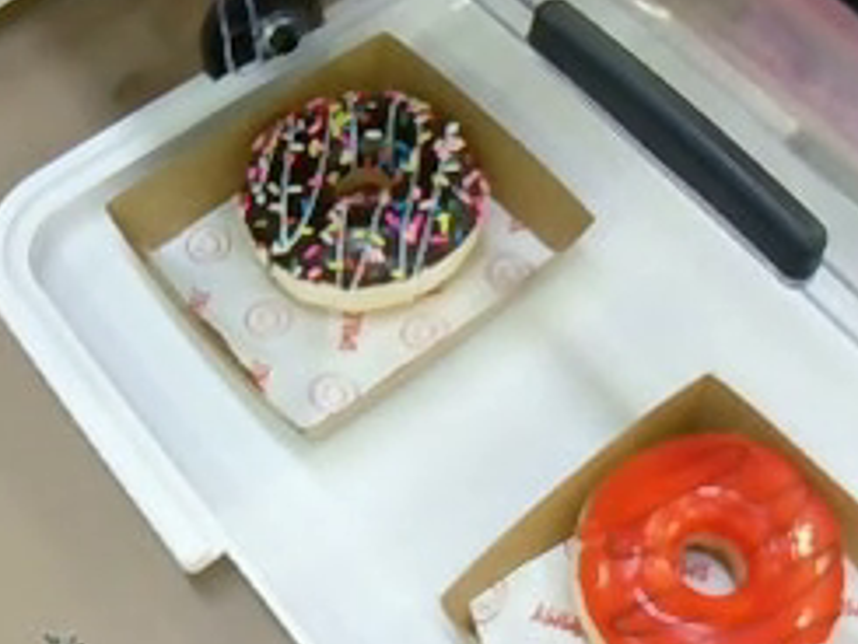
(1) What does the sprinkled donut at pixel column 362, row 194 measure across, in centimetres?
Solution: 8.9 cm
